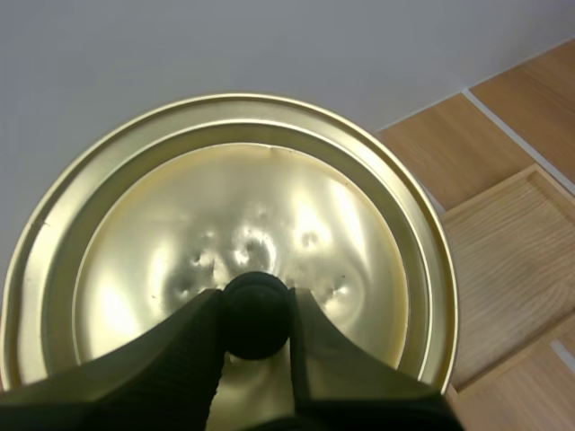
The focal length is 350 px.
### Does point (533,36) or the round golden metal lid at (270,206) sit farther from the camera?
point (533,36)

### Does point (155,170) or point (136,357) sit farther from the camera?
point (155,170)

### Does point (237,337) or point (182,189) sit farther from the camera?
point (182,189)

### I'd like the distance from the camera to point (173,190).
about 14.7cm

